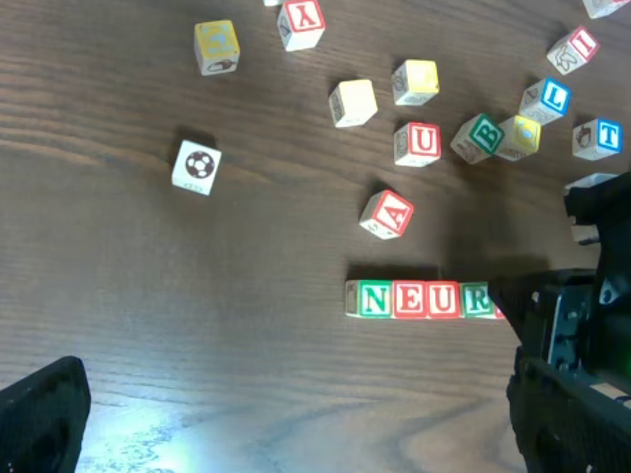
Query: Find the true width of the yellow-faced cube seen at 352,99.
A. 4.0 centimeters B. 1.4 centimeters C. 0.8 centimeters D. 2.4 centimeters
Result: A.
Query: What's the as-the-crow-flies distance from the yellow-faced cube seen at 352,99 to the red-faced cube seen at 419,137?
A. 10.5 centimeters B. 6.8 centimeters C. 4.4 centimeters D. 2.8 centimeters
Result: B.
